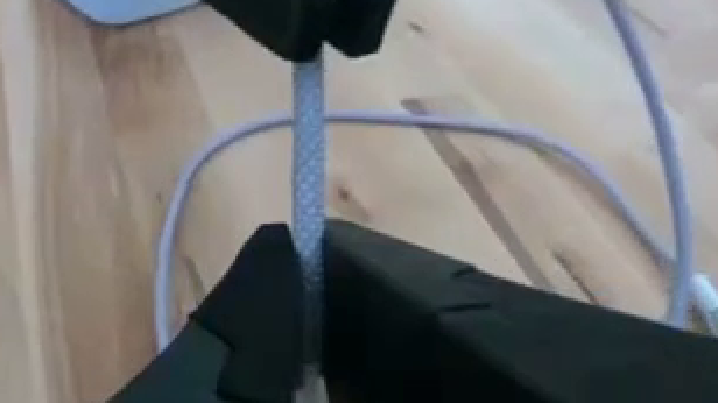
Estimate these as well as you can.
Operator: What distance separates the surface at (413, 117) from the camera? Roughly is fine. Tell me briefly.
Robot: About 0.35 meters from the camera.
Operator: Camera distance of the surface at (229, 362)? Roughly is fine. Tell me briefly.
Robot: Estimated at 0.06 meters.
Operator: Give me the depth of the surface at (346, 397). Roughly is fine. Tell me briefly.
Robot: Around 0.09 meters.
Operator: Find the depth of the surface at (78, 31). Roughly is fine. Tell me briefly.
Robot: 0.36 meters or so.
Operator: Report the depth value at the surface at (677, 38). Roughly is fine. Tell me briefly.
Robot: About 0.45 meters from the camera.
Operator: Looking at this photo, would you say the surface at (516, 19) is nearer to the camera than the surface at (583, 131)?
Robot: No
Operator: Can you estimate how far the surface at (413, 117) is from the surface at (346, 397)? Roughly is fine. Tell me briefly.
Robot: I'd say 0.27 meters.
